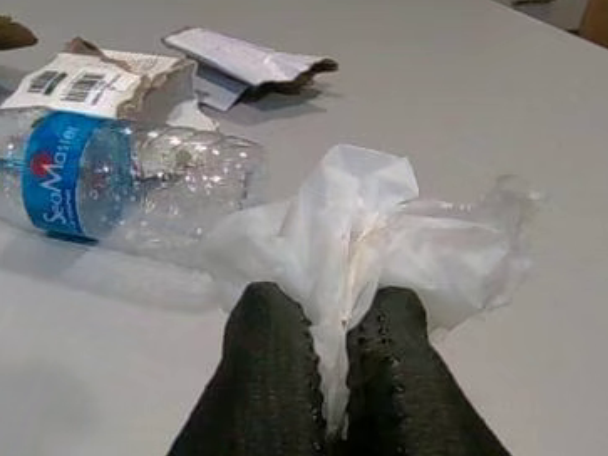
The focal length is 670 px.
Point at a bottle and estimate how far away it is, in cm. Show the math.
Location: (139, 188)
Opposite edges: (65, 235), (83, 116)
Apparent span = √((83 − 65)² + (235 − 116)²) = 120 px
Real span ≈ 4.9 cm
Depth = focal length × real span ÷ apparent span = 670 × 4.9 ÷ 120 = 27.4 cm
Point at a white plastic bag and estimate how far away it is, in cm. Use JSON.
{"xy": [359, 233], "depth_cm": 9.6}
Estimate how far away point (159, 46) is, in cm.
50.0
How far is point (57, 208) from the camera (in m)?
0.267
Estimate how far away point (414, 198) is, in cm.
10.4
